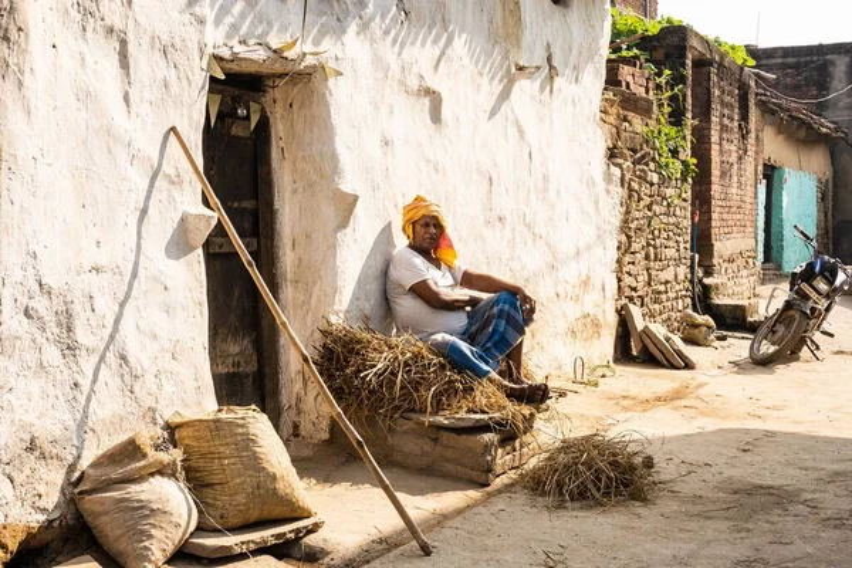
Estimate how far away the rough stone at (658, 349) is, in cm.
900.8
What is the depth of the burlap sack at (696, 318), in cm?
1039.1
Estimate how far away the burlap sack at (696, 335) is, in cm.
1032.0
